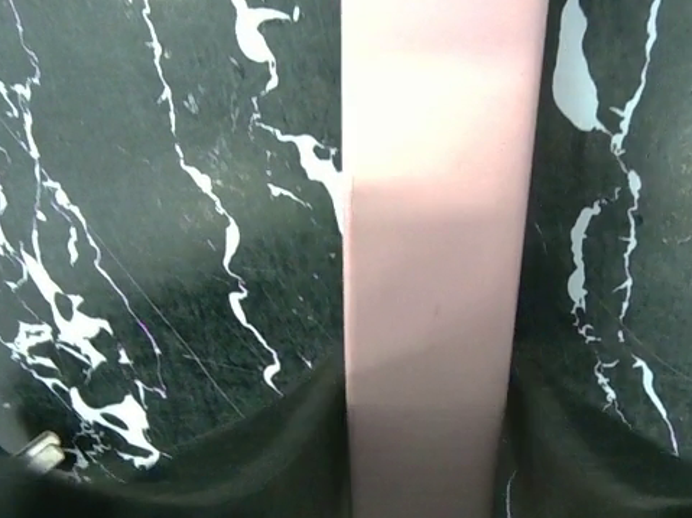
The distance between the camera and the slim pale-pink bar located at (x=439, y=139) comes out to 9.3 cm.
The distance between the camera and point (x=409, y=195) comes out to 9.6 cm.
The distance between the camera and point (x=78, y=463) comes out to 23.3 cm.
